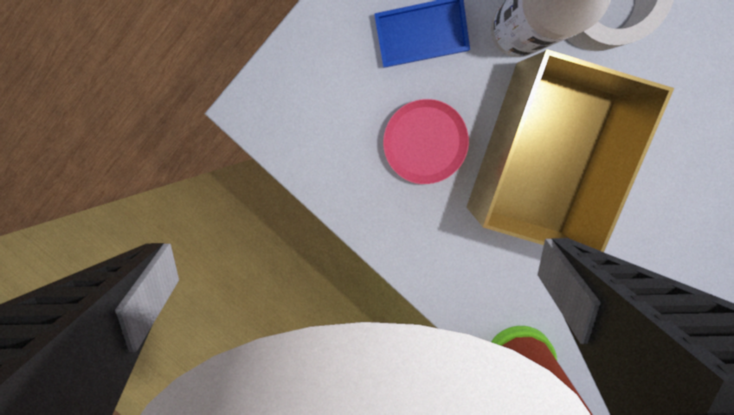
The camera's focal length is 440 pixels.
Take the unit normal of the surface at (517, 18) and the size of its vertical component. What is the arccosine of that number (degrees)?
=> 90
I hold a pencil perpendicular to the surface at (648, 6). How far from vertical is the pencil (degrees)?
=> 90
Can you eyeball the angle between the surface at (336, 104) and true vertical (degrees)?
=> 90
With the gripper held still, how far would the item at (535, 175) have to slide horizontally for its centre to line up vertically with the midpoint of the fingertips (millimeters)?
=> 196
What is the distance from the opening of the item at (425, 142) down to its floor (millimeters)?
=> 14
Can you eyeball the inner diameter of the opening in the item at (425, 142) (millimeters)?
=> 102
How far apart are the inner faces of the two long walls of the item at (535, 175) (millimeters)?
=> 124
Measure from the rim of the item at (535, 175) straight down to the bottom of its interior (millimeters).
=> 102
